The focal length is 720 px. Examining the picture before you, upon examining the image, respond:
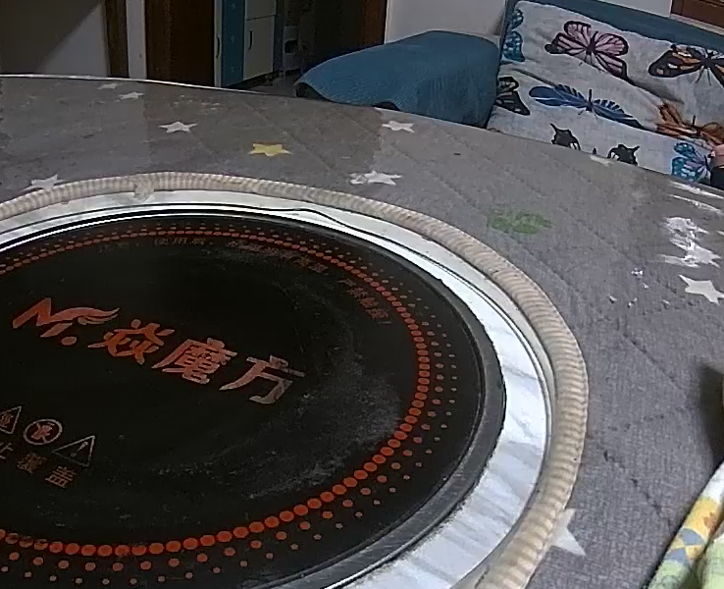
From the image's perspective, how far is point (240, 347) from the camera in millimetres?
243

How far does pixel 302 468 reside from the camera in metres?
0.19

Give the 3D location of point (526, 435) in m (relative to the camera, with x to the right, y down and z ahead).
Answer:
(0.049, 0.041, 0.214)

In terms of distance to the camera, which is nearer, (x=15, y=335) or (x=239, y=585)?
(x=239, y=585)

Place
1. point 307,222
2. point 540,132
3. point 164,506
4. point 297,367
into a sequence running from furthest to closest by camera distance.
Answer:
point 540,132 → point 307,222 → point 297,367 → point 164,506

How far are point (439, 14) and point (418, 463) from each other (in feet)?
6.21

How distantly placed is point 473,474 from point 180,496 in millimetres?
79

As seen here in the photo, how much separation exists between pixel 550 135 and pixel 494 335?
1311 millimetres

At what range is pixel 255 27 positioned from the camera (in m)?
3.08

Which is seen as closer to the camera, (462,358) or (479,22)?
(462,358)

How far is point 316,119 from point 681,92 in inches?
49.46

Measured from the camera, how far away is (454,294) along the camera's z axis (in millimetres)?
288

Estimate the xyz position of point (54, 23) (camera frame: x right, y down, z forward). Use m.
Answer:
(-1.064, -1.019, 2.365)

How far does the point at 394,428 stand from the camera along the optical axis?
0.693 feet

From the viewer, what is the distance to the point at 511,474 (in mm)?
198

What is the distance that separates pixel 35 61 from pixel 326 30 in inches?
64.42

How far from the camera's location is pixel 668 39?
1491mm

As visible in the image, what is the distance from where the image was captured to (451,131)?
1.616 ft

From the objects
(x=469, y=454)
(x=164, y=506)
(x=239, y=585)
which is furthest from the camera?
(x=469, y=454)

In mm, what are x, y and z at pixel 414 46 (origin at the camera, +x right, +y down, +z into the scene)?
(112, -516, 1467)

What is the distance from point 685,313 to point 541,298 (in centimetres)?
6.6

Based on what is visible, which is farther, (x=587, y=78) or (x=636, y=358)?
(x=587, y=78)

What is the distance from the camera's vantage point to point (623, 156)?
1.44m
